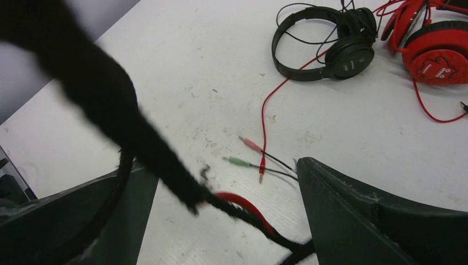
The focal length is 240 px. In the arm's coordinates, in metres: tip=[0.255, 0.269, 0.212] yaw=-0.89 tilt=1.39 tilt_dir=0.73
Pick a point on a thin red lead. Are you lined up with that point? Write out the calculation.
Thin red lead: at (265, 138)
Going straight down, the gripper lands at: (264, 218)
Offset right in the image ~ 0.009 m
Offset up in the image ~ 0.121 m
Image right, in the arm's axes = (cos(yaw), sin(yaw)) = (cos(-0.89), sin(-0.89)) = (0.629, -0.777)
Image up, in the arm's axes = (-sin(yaw), cos(yaw)) = (0.777, 0.629)
Move = offset right * image right + offset up * image up = 0.009 * (0.629, -0.777) + 0.121 * (0.777, 0.629) = (0.100, 0.069) m
Target = tip + move = (0.255, 0.269) + (0.100, 0.069) = (0.355, 0.338) m
Distance to move = sqrt(0.100**2 + 0.069**2) = 0.121 m
Lined up (within 0.02 m)? 0.121 >= 0.02, so no
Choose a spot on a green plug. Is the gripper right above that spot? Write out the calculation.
Green plug: at (237, 161)
Going straight down, the gripper lands at: (264, 218)
Offset right in the image ~ -0.036 m
Offset up in the image ~ 0.087 m
Image right, in the arm's axes = (cos(yaw), sin(yaw)) = (cos(-0.89), sin(-0.89)) = (0.629, -0.777)
Image up, in the arm's axes = (-sin(yaw), cos(yaw)) = (0.777, 0.629)
Move = offset right * image right + offset up * image up = -0.036 * (0.629, -0.777) + 0.087 * (0.777, 0.629) = (0.045, 0.083) m
Target = tip + move = (0.255, 0.269) + (0.045, 0.083) = (0.300, 0.352) m
Distance to move = sqrt(0.045**2 + 0.083**2) = 0.094 m
Lined up (within 0.02 m)? 0.094 >= 0.02, so no
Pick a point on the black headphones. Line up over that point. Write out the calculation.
Black headphones: at (349, 57)
Going straight down, the gripper lands at: (264, 218)
Offset right in the image ~ 0.147 m
Offset up in the image ~ 0.214 m
Image right, in the arm's axes = (cos(yaw), sin(yaw)) = (cos(-0.89), sin(-0.89)) = (0.629, -0.777)
Image up, in the arm's axes = (-sin(yaw), cos(yaw)) = (0.777, 0.629)
Move = offset right * image right + offset up * image up = 0.147 * (0.629, -0.777) + 0.214 * (0.777, 0.629) = (0.259, 0.020) m
Target = tip + move = (0.255, 0.269) + (0.259, 0.020) = (0.514, 0.289) m
Distance to move = sqrt(0.259**2 + 0.020**2) = 0.260 m
Lined up before moving (within 0.02 m)? 0.260 >= 0.02, so no
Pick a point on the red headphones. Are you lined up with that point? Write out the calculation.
Red headphones: at (436, 52)
Going straight down, the gripper lands at: (264, 218)
Offset right in the image ~ 0.244 m
Offset up in the image ~ 0.185 m
Image right, in the arm's axes = (cos(yaw), sin(yaw)) = (cos(-0.89), sin(-0.89)) = (0.629, -0.777)
Image up, in the arm's axes = (-sin(yaw), cos(yaw)) = (0.777, 0.629)
Move = offset right * image right + offset up * image up = 0.244 * (0.629, -0.777) + 0.185 * (0.777, 0.629) = (0.297, -0.073) m
Target = tip + move = (0.255, 0.269) + (0.297, -0.073) = (0.552, 0.196) m
Distance to move = sqrt(0.297**2 + (-0.073)**2) = 0.306 m
Lined up (within 0.02 m)? 0.306 >= 0.02, so no
